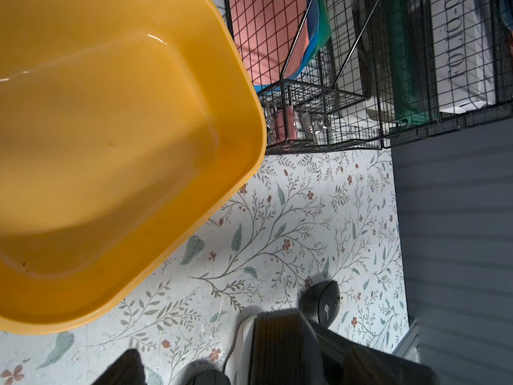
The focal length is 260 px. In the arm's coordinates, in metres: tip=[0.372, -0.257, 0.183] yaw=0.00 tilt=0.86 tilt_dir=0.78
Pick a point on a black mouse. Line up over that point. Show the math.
Black mouse: pixel (321, 297)
Going straight down, the gripper lands at: (121, 293)
Gap right in the image ≈ 0.268 m
Gap up in the image ≈ -0.035 m
Image right, in the arm's axes = (cos(yaw), sin(yaw)) = (cos(0.00), sin(0.00)) = (1.000, 0.000)
Image up, in the arm's axes = (-sin(yaw), cos(yaw)) = (0.000, 1.000)
Move = gap right * image right + gap up * image up = 0.268 * (1.000, 0.000) + (-0.035) * (0.000, 1.000) = (0.268, -0.035) m
New position = tip + move = (0.372, -0.257) + (0.268, -0.035) = (0.640, -0.292) m
Length of the move = sqrt(0.268^2 + (-0.035)^2) = 0.270 m
Lined up before moving (within 0.02 m)? 0.270 >= 0.02, so no
